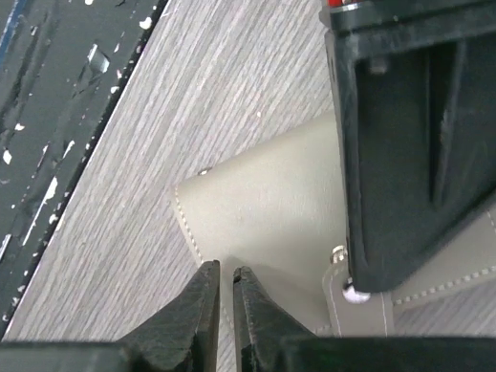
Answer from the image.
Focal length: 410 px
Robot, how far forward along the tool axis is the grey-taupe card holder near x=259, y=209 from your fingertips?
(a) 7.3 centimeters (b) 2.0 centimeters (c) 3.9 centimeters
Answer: (b) 2.0 centimeters
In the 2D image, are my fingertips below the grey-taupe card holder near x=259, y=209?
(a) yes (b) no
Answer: (a) yes
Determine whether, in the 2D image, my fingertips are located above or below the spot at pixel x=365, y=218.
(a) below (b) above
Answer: (a) below
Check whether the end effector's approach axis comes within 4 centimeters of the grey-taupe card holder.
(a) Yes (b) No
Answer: (a) Yes
